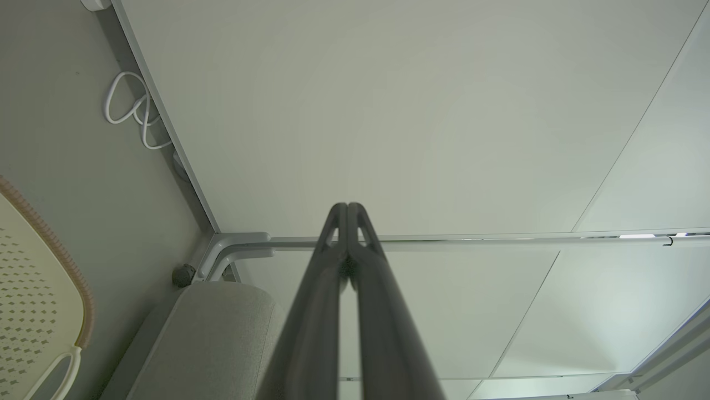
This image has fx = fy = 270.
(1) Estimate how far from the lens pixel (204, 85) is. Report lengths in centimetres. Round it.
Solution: 60 centimeters
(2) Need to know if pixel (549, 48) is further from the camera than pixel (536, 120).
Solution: nope
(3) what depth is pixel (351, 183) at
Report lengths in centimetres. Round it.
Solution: 76 centimeters
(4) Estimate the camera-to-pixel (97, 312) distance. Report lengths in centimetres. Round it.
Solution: 51 centimeters
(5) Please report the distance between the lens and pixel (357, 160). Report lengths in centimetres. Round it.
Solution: 72 centimeters
